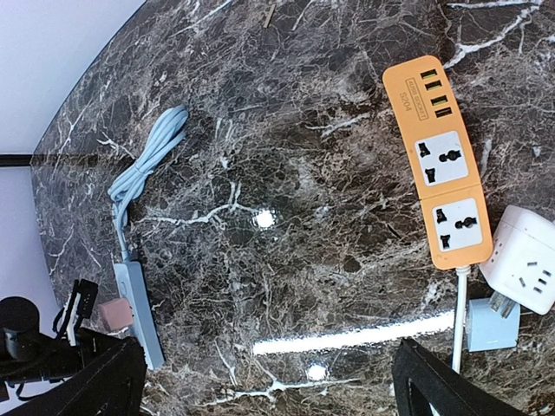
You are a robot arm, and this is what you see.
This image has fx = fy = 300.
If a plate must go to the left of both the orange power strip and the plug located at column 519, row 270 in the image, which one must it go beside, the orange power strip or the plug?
the orange power strip
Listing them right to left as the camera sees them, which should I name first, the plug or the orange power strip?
the plug
